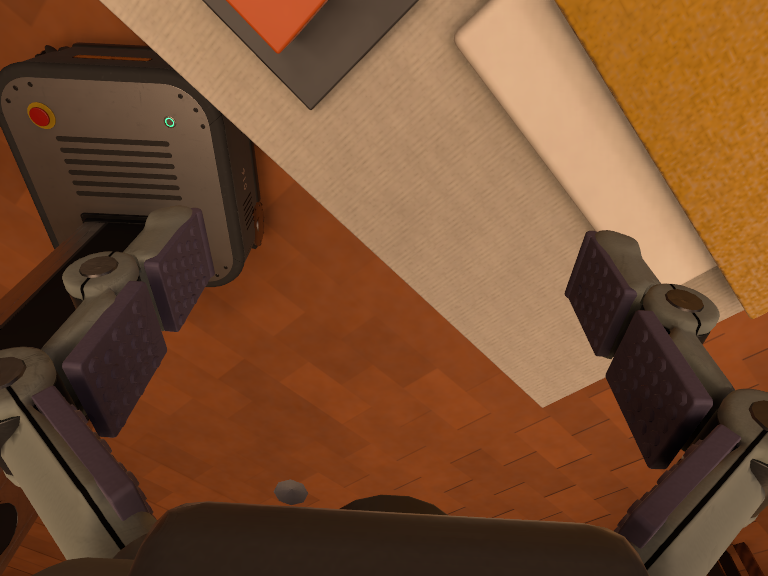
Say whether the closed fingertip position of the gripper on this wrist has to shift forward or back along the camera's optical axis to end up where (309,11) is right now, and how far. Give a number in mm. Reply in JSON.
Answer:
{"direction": "forward", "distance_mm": 131}

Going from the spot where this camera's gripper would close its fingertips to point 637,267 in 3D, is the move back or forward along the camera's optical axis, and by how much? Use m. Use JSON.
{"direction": "back", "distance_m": 0.022}

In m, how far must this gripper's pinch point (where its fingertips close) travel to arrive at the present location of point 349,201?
0.272

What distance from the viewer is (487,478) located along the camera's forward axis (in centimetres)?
194.4

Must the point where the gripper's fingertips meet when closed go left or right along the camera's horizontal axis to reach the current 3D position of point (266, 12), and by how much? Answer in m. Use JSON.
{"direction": "left", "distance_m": 0.069}

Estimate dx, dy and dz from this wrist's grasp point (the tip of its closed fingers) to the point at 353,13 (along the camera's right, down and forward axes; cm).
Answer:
(-2.2, -16.9, 17.3)

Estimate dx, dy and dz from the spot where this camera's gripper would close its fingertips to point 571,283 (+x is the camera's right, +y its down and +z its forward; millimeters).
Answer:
(53, 10, 0)

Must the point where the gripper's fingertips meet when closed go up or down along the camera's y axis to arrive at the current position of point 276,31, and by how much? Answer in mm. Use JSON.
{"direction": "up", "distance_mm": 138}

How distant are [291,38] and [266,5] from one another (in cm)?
2.1

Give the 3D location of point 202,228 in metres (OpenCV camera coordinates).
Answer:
(-0.051, -0.017, 0.133)

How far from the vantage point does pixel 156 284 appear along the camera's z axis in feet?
0.374

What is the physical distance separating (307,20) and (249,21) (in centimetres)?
3.4

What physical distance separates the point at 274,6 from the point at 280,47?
0.021m

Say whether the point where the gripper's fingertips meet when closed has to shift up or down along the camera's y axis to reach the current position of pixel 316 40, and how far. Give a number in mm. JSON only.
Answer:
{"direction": "up", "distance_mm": 157}

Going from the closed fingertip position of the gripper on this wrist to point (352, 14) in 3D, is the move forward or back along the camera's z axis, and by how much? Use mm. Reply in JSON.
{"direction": "forward", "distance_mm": 174}

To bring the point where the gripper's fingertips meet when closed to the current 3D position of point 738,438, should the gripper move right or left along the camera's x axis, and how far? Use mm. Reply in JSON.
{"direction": "right", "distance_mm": 57}

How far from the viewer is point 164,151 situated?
2.933 feet

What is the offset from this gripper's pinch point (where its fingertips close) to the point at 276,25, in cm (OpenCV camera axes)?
(-6.4, -14.1, 13.6)

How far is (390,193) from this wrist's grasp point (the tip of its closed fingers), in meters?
0.267

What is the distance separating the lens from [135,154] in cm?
89.8
